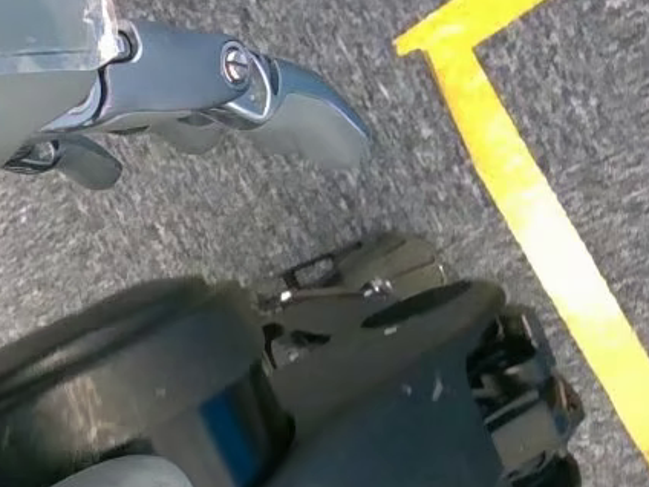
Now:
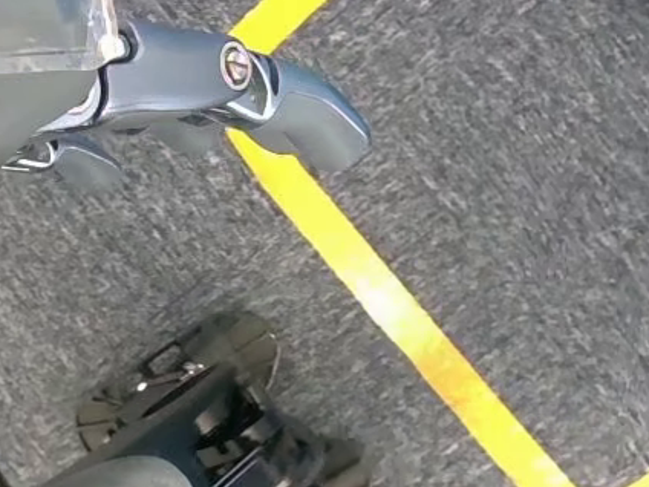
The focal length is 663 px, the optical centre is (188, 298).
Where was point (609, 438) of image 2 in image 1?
out of view
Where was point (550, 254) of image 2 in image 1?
out of view
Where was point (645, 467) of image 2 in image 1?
out of view
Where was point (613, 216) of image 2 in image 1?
out of view
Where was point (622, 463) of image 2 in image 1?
out of view
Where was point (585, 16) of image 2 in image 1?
out of view
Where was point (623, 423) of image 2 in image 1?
out of view
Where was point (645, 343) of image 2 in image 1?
out of view
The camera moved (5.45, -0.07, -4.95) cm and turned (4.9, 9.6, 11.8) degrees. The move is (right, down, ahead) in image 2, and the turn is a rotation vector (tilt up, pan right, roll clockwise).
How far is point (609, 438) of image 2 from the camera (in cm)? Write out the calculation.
Match in image 1: out of view, so can't triangulate
Depth by eye ≈ 64.0 cm
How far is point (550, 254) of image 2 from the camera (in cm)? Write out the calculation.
Match in image 1: out of view, so can't triangulate
Depth by eye ≈ 63.6 cm
